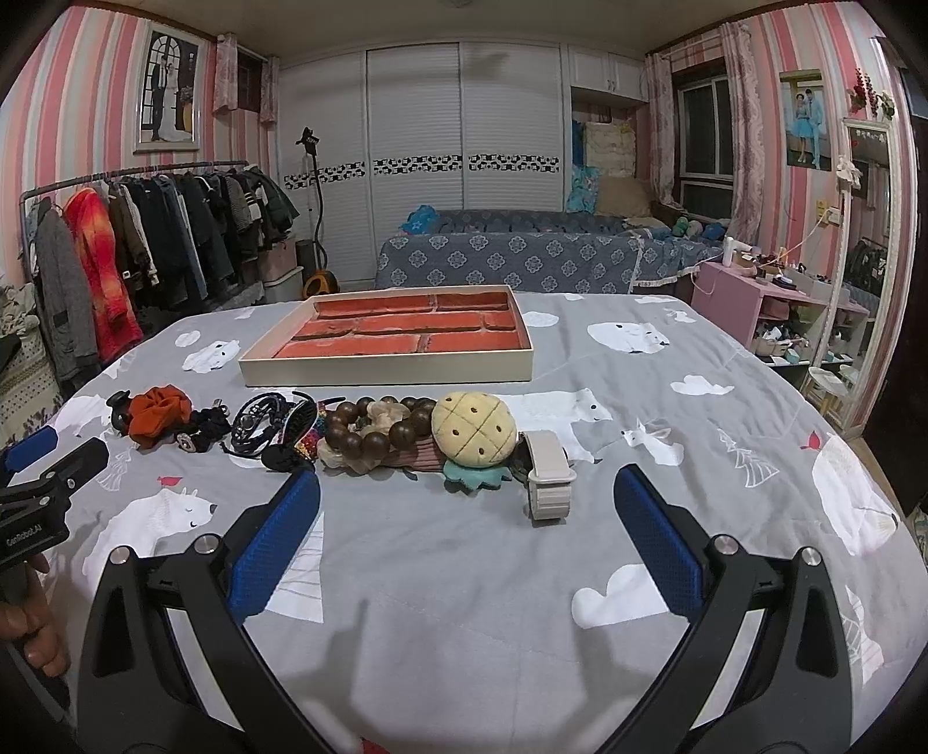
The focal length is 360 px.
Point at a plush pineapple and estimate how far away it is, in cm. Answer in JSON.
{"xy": [471, 425], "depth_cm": 23.8}
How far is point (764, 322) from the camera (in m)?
1.32
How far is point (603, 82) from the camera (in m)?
2.56
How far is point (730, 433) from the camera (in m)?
0.25
